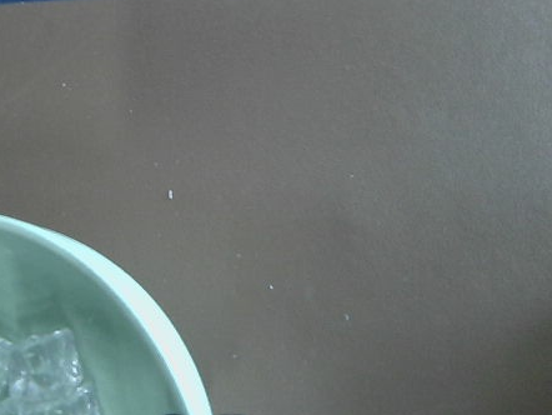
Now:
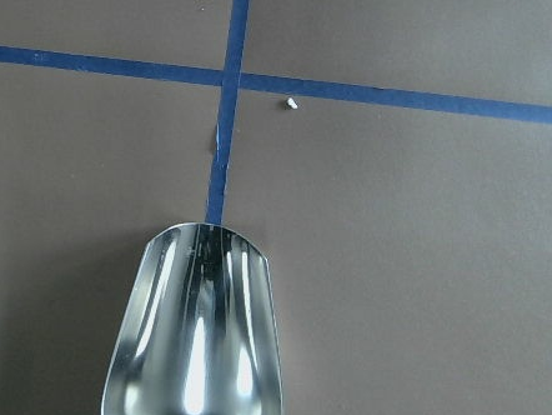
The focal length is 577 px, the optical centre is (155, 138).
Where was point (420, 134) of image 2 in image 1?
out of view
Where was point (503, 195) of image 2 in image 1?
out of view
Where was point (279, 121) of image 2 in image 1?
out of view
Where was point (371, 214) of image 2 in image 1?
out of view
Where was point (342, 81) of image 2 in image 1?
out of view
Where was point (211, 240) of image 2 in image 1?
out of view
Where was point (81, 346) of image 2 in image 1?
out of view
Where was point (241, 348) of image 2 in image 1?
out of view
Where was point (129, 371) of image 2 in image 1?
out of view
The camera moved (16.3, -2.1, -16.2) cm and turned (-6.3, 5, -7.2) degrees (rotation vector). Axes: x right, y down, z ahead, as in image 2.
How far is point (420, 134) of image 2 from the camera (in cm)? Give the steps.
Same point in image 1: out of view, so can't triangulate
Depth ≈ 34.3 cm
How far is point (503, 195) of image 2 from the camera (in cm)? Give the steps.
Same point in image 1: out of view, so can't triangulate
Depth ≈ 33.8 cm
